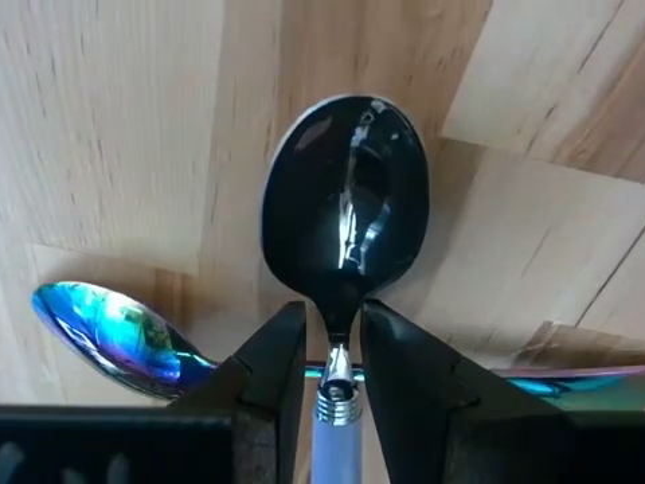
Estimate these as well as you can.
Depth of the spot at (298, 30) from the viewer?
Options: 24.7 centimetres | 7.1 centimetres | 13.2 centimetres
7.1 centimetres
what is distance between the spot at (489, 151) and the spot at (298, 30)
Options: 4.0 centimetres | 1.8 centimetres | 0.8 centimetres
4.0 centimetres
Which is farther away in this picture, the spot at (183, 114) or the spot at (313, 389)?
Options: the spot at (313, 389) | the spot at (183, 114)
the spot at (313, 389)
